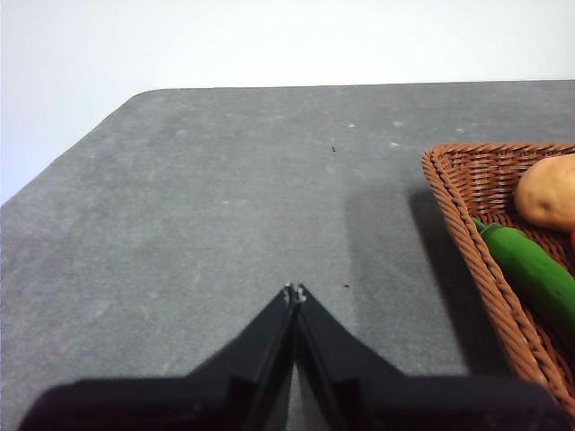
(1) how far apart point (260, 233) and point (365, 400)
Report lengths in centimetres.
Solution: 30.8 cm
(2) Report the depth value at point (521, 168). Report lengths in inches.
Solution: 13.9 in
